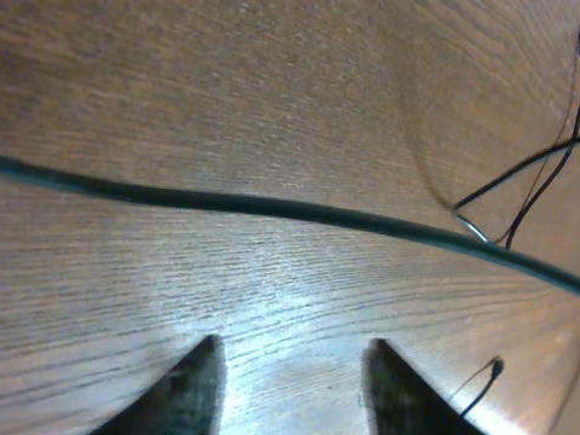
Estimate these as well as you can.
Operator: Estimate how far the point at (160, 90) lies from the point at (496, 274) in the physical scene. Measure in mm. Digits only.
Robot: 306
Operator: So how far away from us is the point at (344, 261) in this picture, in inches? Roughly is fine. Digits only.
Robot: 8
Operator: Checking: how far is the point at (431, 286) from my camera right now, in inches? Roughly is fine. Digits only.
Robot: 10
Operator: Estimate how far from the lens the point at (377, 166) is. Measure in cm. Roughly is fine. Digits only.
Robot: 18
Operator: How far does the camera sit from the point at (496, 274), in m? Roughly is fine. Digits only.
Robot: 0.32
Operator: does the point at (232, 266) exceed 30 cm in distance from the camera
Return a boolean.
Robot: False
